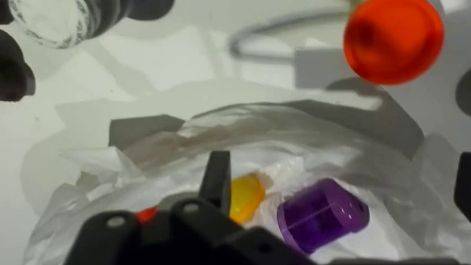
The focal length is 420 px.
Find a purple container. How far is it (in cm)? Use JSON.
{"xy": [323, 214], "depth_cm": 31.1}
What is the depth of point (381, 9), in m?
0.215
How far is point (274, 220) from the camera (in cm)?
34.3
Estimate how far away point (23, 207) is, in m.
0.393
